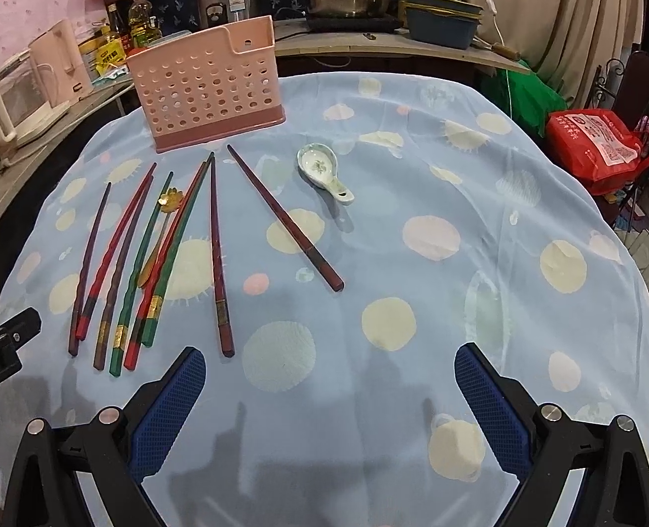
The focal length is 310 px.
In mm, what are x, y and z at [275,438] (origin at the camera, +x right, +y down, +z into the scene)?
(-27, 97, 149)

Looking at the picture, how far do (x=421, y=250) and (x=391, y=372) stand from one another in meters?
0.096

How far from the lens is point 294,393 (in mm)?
166

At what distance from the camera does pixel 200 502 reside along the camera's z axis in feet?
0.406

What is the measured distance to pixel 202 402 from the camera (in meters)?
0.163

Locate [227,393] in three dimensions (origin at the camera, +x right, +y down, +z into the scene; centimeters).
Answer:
(-5.9, 7.8, 16.7)

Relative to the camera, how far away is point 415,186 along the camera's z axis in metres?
0.262

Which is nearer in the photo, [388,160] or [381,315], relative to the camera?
[381,315]

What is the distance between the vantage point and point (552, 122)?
68.9 cm

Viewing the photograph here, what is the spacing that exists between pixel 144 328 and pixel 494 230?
27.9cm

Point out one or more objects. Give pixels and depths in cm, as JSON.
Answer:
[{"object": "ceramic spoon", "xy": [322, 171], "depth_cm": 28.9}, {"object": "blue spotted tablecloth", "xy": [429, 308], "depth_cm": 19.1}]

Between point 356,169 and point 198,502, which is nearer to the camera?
point 198,502

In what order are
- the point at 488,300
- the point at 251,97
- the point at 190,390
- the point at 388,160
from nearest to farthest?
the point at 190,390
the point at 488,300
the point at 388,160
the point at 251,97

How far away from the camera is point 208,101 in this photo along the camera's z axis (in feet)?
1.063

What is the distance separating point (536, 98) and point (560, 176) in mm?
753

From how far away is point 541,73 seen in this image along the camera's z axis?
2.883 feet

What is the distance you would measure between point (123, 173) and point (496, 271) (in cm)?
43.7

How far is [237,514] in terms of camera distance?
120mm
